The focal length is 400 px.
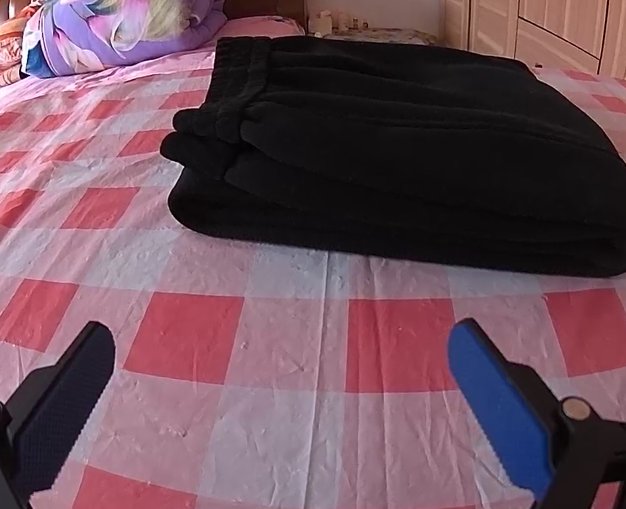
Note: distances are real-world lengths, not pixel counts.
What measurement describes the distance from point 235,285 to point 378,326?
87 mm

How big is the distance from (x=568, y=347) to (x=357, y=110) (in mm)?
186

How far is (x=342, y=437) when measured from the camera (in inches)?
6.60

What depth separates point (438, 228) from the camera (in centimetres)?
22.1

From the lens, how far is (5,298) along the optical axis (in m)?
0.23

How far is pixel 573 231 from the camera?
197mm

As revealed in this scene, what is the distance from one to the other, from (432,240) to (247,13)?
1.61 meters

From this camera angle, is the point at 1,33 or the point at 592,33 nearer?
the point at 592,33

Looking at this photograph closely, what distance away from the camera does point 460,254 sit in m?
0.23

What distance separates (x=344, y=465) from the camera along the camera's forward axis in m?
0.16

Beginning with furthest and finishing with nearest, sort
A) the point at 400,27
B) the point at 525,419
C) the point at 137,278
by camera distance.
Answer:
the point at 400,27
the point at 137,278
the point at 525,419

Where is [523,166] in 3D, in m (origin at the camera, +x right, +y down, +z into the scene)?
(0.118, -0.046, 0.199)

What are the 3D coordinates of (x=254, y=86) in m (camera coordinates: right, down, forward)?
(-0.042, -0.123, 0.276)

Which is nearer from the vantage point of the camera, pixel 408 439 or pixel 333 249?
pixel 408 439

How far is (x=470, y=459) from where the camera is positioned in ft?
0.50

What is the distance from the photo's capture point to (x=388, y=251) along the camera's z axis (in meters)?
0.24

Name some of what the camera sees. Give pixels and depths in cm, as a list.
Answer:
- rolled purple floral quilt (127,10): 98.0 cm
- red-and-white checked bed cover (219,338): 21.0 cm

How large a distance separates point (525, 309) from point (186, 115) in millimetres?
234
